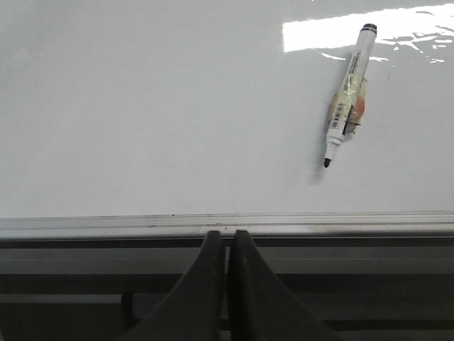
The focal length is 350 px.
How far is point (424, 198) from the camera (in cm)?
30.6
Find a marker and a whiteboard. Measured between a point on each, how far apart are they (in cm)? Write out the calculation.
Marker: pixel (347, 95), depth ≈ 30.4 cm
Whiteboard: pixel (169, 106), depth ≈ 34.0 cm
Difference in the image plane ≈ 16.1 cm
Depth difference = 34.0 − 30.4 = 3.6 cm
Straight-line distance = √(difference in the image plane² + depth difference²) = √(16.1² + 3.6²) = 16.5 cm
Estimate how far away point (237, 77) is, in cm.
34.2
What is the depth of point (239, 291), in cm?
8.7
